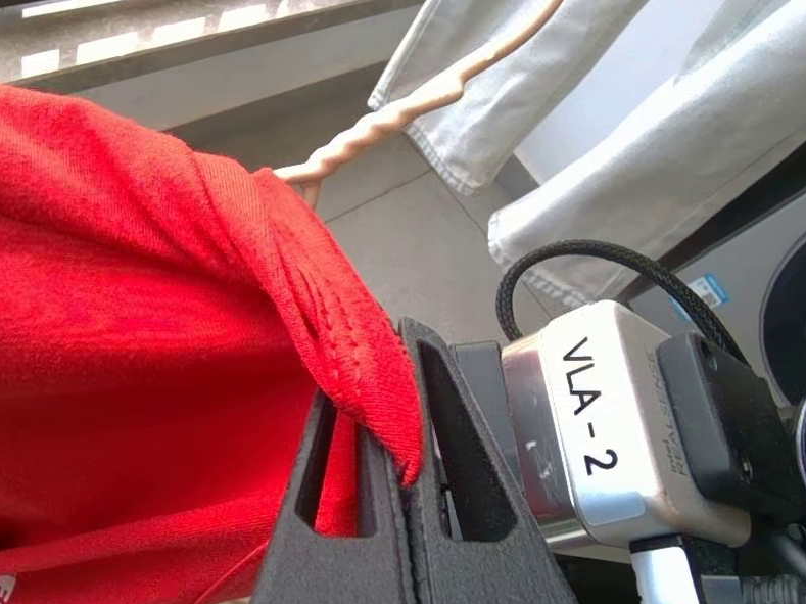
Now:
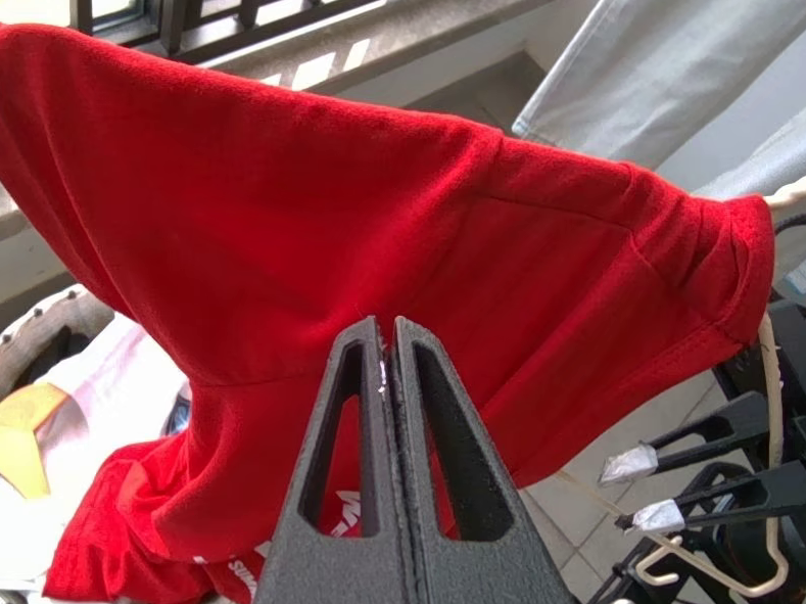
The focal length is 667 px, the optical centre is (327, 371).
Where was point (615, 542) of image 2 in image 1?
hidden
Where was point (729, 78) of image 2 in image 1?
[578, 51]
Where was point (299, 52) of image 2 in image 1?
[141, 1]
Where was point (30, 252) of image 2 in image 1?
out of view
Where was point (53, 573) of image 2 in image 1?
out of view
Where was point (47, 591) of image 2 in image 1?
out of view
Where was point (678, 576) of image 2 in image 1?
out of view
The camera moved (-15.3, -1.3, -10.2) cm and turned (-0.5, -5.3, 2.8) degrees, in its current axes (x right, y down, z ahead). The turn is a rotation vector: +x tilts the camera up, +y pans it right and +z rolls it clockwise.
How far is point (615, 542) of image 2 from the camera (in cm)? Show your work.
In image 1: hidden, so can't triangulate
Depth by eye ≈ 118.2 cm
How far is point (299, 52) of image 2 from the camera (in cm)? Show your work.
In image 1: (141, 1)
Lens distortion: small
With the camera's turn undone = (141, 1) rotated by (0.5, 5.3, -2.8) degrees = (188, 10)
Parallax in x = 188 − 299 = -111 px
Pixels from centre = 188 − 327 = -139 px
Depth = (focal length × move right − pixels from centre × move ahead) ÷ parallax = (667 × (-15.3) − (-139) × (-10.2)) ÷ (-111) = (-10205.1 − 1417.8) ÷ (-111) = -11622.9 ÷ (-111) = 104.7 cm
